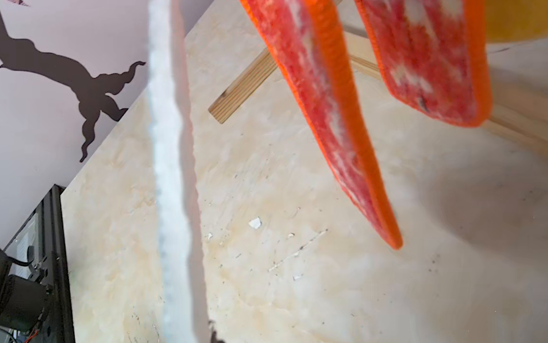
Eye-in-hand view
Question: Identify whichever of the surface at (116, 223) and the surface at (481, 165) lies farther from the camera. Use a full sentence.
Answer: Between the surface at (116, 223) and the surface at (481, 165), the object deeper in the scene is the surface at (116, 223).

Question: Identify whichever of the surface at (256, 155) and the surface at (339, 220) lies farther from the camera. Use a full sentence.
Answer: Between the surface at (256, 155) and the surface at (339, 220), the object deeper in the scene is the surface at (256, 155).

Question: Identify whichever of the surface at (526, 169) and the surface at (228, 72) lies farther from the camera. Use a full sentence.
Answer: Between the surface at (526, 169) and the surface at (228, 72), the object deeper in the scene is the surface at (228, 72).

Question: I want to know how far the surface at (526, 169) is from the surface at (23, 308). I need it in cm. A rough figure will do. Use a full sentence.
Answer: The 3D distance between the surface at (526, 169) and the surface at (23, 308) comes to 53 cm.

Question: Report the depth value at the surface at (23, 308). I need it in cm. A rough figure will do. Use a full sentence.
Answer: From where the picture was taken, the surface at (23, 308) is about 37 cm away.

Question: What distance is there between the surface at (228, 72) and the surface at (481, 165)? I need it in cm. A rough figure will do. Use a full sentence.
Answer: Going straight from the surface at (228, 72) to the surface at (481, 165) covers 33 cm.

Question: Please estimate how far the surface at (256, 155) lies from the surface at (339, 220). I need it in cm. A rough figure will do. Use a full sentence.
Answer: The 3D distance between the surface at (256, 155) and the surface at (339, 220) comes to 12 cm.

